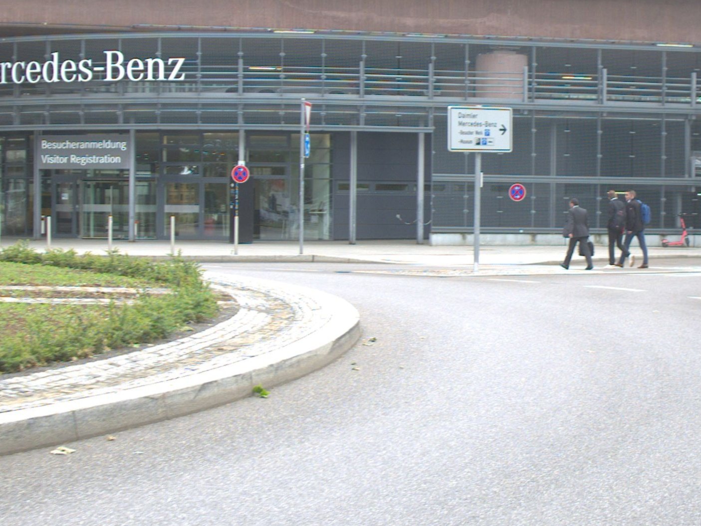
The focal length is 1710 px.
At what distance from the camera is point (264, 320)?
58.1 ft

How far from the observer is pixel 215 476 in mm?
9092

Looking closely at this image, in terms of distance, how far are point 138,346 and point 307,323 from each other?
4063mm

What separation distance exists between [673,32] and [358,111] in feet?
51.2

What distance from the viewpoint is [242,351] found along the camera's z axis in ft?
47.5

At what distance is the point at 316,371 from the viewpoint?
44.0 feet

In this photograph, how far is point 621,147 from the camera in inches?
2405

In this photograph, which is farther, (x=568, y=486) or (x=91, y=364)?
(x=91, y=364)

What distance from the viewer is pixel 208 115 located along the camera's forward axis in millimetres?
62487

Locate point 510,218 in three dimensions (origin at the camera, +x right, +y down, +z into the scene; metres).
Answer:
(5.63, -1.56, 60.25)

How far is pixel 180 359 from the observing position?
44.8 ft

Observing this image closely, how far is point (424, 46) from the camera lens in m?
67.8

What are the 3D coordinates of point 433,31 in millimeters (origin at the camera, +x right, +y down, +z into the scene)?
(3138, -8730, 64829)

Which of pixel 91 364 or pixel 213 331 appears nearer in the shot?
pixel 91 364

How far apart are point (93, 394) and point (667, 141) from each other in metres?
55.9

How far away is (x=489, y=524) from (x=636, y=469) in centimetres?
205

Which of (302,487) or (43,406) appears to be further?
(43,406)

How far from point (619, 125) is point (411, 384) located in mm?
48802

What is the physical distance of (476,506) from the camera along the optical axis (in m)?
8.57

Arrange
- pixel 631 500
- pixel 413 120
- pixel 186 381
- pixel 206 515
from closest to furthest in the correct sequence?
pixel 206 515 < pixel 631 500 < pixel 186 381 < pixel 413 120

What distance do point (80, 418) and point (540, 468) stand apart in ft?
8.74

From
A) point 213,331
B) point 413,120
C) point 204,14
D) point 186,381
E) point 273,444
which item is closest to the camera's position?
point 273,444

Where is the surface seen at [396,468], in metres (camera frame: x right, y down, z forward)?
(0.26, 1.14, 9.60)
